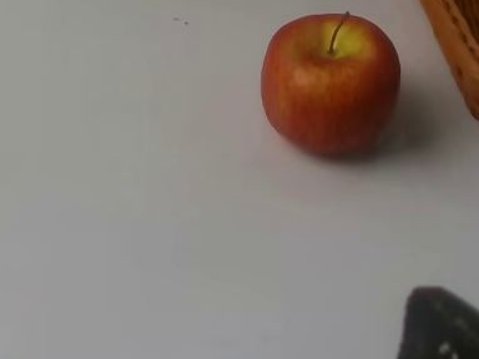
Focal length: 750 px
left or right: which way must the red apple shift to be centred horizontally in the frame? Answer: left
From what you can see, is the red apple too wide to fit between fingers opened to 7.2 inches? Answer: no
